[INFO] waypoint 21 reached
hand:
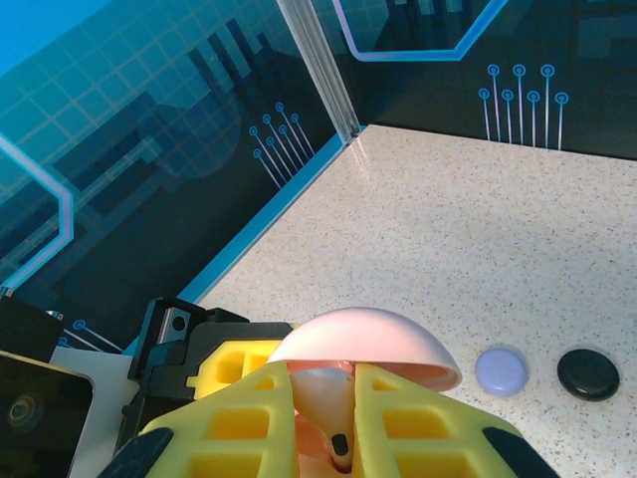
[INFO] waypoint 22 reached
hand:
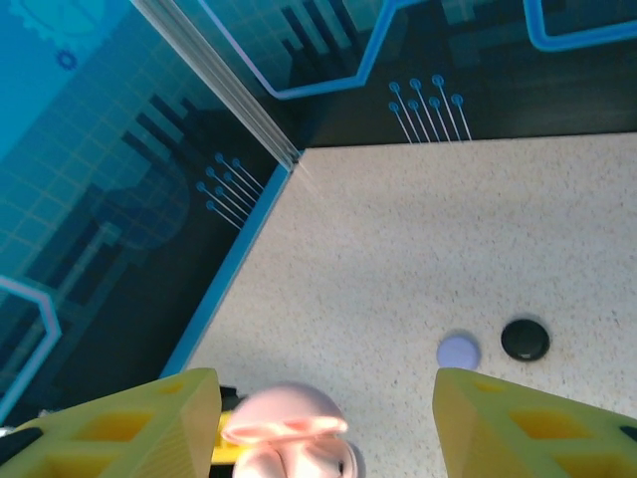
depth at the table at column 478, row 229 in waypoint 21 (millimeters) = 541
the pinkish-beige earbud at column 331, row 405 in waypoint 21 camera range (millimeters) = 84
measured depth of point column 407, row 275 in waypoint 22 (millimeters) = 574
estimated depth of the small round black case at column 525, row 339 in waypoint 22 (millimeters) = 429
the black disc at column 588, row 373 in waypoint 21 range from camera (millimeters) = 363
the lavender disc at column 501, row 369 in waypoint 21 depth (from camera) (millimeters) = 396
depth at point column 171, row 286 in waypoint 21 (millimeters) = 721
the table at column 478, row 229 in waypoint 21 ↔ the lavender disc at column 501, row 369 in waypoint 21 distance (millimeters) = 211
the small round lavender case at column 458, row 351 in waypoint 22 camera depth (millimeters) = 461
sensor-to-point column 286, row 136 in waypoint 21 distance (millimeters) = 789
